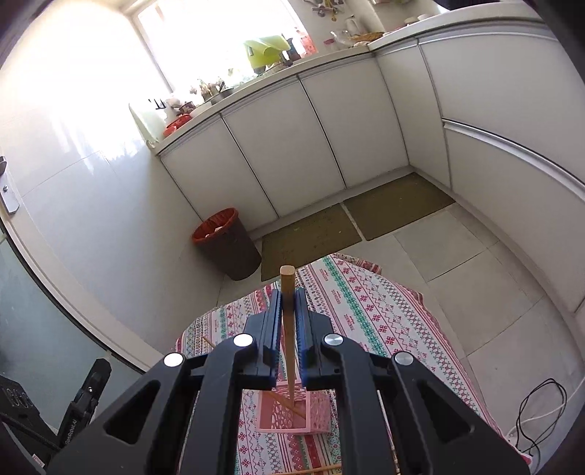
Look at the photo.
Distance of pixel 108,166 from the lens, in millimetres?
621 millimetres.

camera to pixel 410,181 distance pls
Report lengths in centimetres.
108.4 centimetres.

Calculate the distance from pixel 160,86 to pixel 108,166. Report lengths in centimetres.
103.4 centimetres.

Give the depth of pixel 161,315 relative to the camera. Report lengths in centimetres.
67.8 centimetres.

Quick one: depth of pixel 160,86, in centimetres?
115.5 centimetres.

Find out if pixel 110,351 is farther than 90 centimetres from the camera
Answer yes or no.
No.

